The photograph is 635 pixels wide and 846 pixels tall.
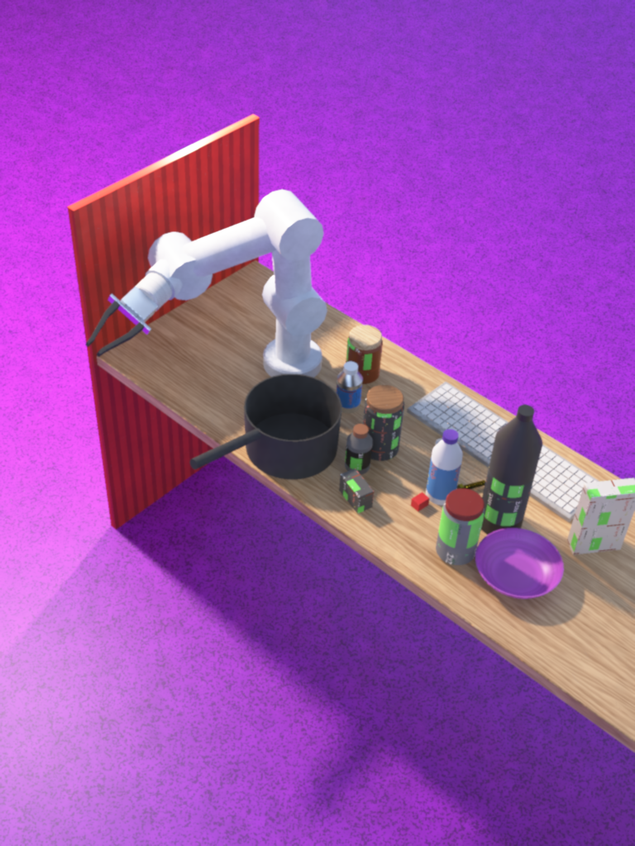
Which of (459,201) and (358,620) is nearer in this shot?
(358,620)

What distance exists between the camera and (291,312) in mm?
2366

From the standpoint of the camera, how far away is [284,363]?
2507mm

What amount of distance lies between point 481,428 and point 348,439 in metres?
0.32

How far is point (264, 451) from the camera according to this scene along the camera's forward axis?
226.7 cm

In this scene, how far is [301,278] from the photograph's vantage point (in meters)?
2.34

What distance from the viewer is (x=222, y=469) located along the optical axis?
3.14 meters

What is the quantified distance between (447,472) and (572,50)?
3.47m

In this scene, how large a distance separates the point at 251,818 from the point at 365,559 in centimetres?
76.2

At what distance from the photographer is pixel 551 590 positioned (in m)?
2.08

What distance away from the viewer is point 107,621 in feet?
9.07

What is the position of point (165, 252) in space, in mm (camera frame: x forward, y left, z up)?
(2358, 318, 358)

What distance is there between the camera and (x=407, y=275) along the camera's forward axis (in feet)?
12.52

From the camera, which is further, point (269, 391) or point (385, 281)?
point (385, 281)

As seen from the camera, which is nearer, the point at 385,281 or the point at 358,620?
the point at 358,620

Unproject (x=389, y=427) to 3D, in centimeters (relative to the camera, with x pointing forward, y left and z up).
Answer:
(227.7, -14.5, -0.9)

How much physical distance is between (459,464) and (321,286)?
1662 millimetres
